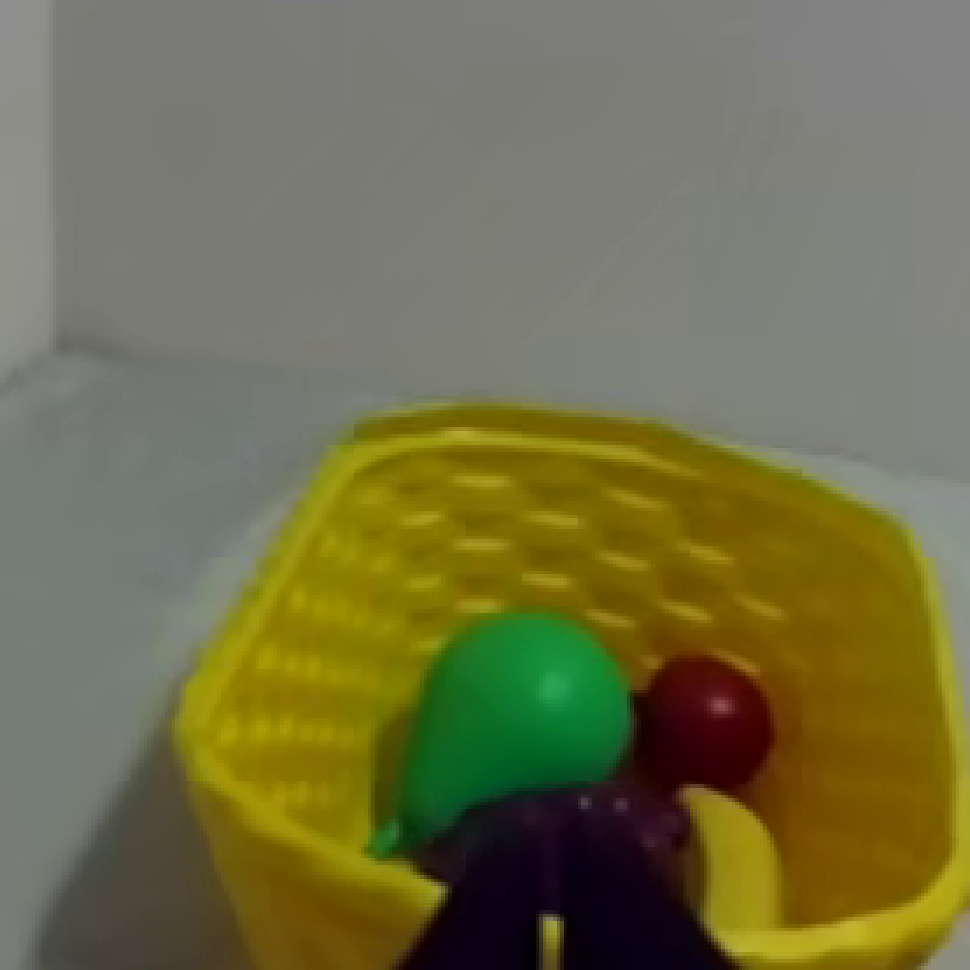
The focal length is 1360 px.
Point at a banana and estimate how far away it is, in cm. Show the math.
Pixel: (730, 870)
Edges: (686, 863), (776, 850)
Apparent span = √((776 − 686)² + (863 − 850)²) = 91 px
Actual span ≈ 2.7 cm
Depth = focal length × actual span / apparent span = 1360 × 2.7 / 91 = 40.4 cm
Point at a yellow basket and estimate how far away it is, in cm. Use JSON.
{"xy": [485, 509], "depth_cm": 45.9}
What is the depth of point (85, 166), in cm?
70.9
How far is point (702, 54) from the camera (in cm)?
63.4
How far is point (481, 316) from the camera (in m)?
0.717
